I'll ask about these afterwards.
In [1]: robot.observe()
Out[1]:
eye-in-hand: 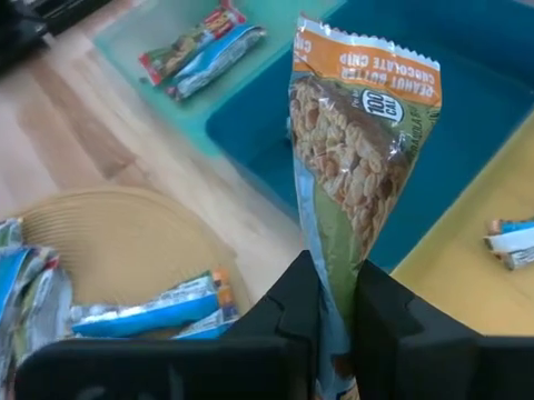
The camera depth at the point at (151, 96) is 40.1 cm.
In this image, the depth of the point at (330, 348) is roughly 8.1 cm.
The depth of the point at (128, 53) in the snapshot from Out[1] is 42.8 cm.
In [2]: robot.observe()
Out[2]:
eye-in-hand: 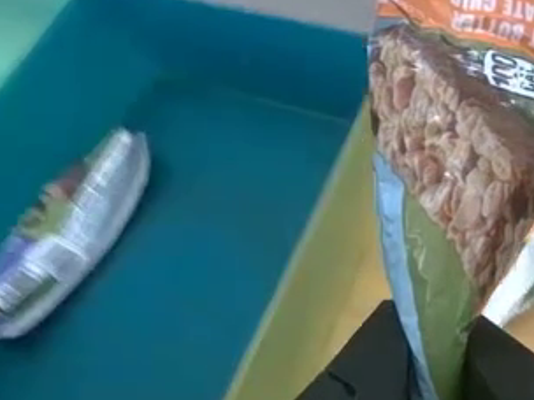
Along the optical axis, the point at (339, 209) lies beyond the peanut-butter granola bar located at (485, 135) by 17.1 cm.
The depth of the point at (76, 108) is 35.3 cm.
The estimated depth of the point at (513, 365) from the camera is 7.2 cm.
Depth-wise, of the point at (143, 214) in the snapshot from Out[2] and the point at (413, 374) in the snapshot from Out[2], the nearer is the point at (413, 374) in the snapshot from Out[2].
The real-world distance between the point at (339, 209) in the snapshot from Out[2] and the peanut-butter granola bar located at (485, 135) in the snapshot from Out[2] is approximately 17.2 cm.
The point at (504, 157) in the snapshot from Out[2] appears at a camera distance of 7.6 cm.
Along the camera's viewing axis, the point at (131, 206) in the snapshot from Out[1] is 35.8 cm out.
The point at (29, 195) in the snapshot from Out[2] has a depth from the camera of 33.8 cm.
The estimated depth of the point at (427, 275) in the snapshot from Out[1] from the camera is 25.8 cm.
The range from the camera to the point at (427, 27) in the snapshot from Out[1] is 35.5 cm.
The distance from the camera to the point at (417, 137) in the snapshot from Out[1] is 8.2 cm.
